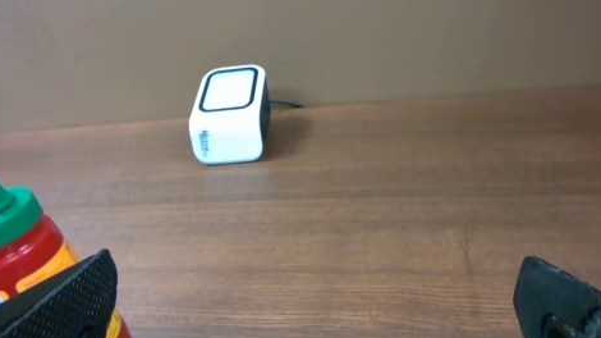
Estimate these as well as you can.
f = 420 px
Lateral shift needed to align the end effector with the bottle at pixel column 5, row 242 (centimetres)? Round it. left: 14 cm
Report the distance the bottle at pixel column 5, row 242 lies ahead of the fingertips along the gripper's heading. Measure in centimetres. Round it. 8 cm
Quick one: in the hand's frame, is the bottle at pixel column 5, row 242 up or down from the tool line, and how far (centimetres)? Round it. down: 6 cm
